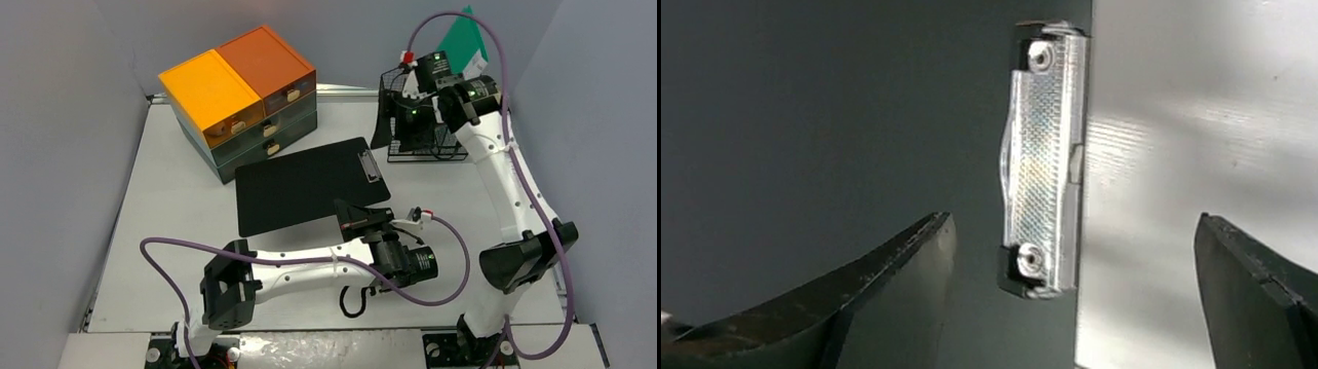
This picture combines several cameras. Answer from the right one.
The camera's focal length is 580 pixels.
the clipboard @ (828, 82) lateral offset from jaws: left by 11 cm
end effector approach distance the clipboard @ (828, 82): 11 cm
